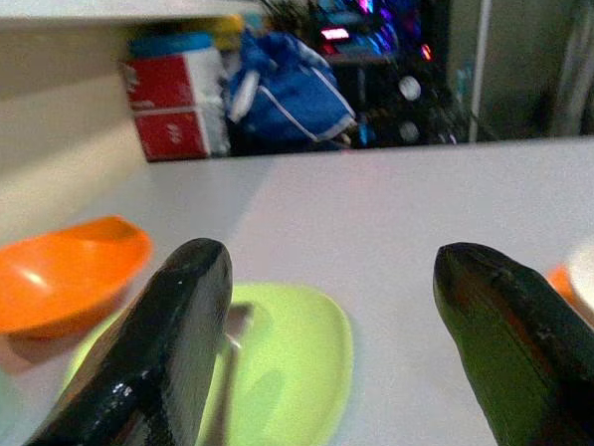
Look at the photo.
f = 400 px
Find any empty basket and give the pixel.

I can't find the empty basket in this picture.

Determine whether the orange bowl located at x=54, y=273 or the spot at pixel x=559, y=349 is closer to the camera. Use a full sentence.

Weighing the orange bowl located at x=54, y=273 against the spot at pixel x=559, y=349 for camera distance, the nearer is the spot at pixel x=559, y=349.

Need depth of the spot at pixel x=254, y=129 from the camera. In millimetres, please. Use a full sentence.

The spot at pixel x=254, y=129 is at a depth of 870 millimetres.

Check whether the spot at pixel x=367, y=322 lies at a greater depth than the spot at pixel x=212, y=430.

Yes.

